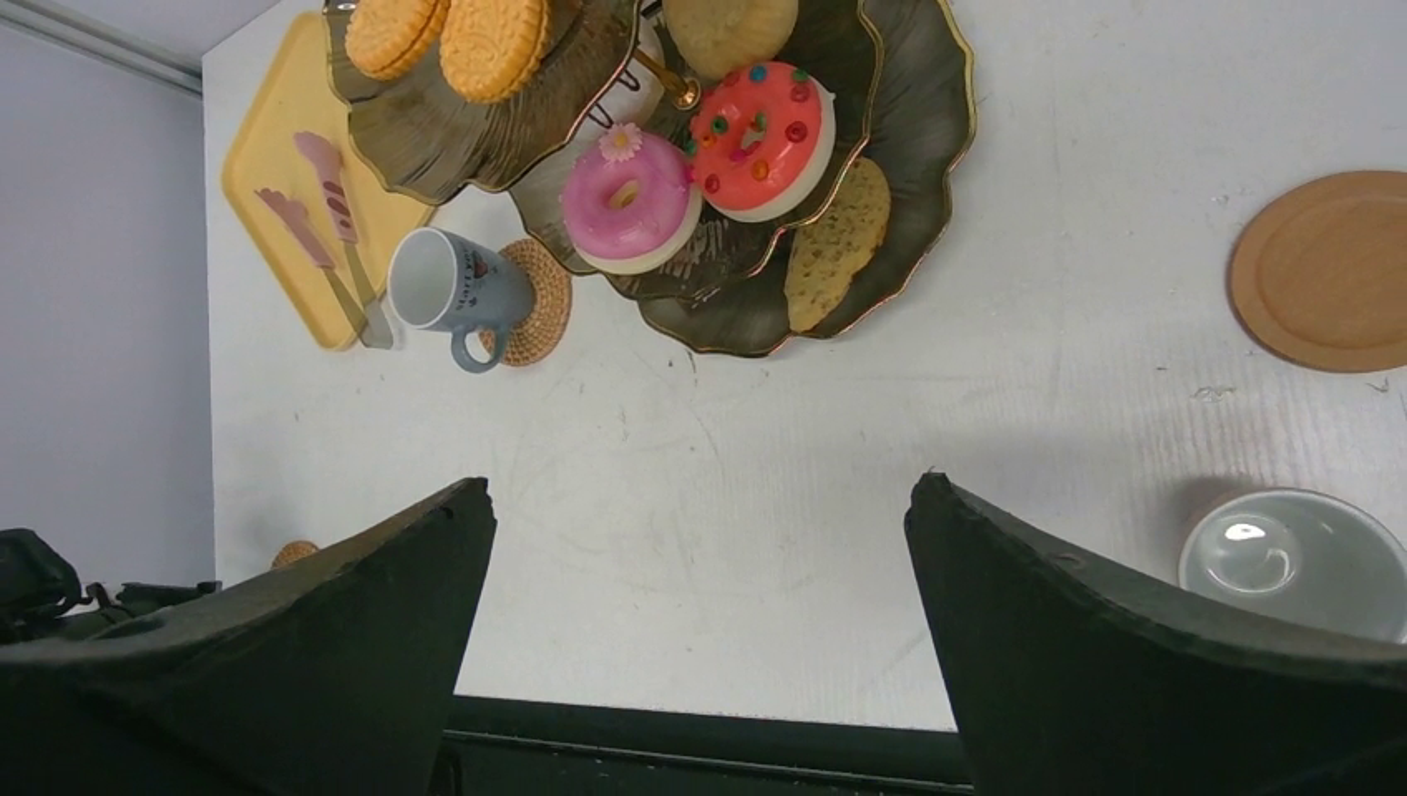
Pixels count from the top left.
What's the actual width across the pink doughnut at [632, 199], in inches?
About 2.6 in across.

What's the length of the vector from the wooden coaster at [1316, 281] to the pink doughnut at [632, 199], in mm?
I get 312 mm.

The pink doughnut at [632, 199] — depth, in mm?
Depth: 330 mm.

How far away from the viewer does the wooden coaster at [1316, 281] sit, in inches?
Maybe 12.6 in.

